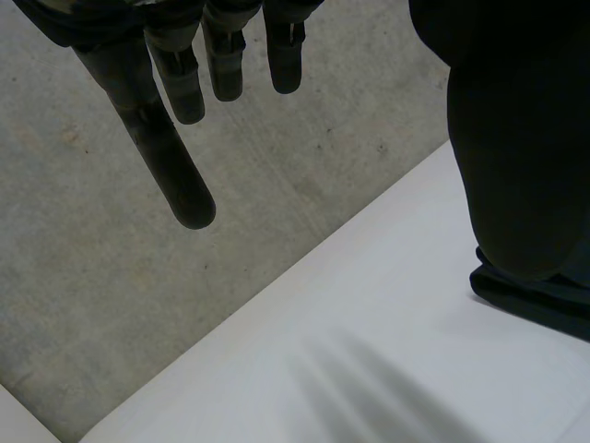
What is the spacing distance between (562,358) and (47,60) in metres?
0.75

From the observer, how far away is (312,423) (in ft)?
0.94

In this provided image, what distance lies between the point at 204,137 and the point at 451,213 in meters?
0.43

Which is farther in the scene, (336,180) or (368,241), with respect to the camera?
(336,180)

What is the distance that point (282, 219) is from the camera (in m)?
0.70

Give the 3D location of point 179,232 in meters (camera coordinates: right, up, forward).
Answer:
(-0.207, -0.013, 0.644)

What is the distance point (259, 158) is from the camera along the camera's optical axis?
0.68 metres

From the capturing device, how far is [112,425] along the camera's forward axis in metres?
0.56

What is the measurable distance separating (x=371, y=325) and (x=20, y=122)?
2.012 feet

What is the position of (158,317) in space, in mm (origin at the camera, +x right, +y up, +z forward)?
(-244, -166, 640)

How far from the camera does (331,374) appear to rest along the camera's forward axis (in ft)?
1.08

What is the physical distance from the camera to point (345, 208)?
731 millimetres

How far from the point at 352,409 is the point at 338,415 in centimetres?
1.2

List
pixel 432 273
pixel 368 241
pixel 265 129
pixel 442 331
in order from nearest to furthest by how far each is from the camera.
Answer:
pixel 442 331 < pixel 432 273 < pixel 368 241 < pixel 265 129

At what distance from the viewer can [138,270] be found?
0.63 meters

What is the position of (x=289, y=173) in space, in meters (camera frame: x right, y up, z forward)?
(-0.013, 0.099, 0.696)

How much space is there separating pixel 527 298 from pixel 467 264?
0.303ft

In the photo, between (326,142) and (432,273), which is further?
(326,142)

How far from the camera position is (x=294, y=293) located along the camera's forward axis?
22.16 inches

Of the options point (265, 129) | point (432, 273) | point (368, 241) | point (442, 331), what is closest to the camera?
point (442, 331)

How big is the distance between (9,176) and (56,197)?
72 mm

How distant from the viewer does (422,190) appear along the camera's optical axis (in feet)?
1.96

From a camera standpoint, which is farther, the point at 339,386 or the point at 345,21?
the point at 345,21
